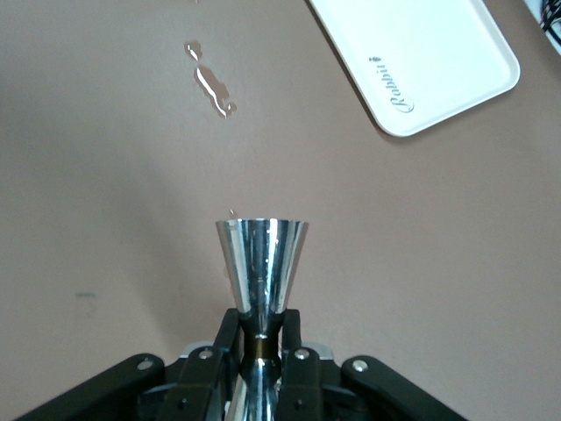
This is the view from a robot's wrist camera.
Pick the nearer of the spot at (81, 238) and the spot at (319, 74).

spot at (81, 238)

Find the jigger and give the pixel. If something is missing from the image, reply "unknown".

(261, 254)

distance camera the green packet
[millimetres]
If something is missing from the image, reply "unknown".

unknown

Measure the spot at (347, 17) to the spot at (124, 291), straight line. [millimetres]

433

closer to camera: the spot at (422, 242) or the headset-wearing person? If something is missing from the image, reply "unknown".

unknown

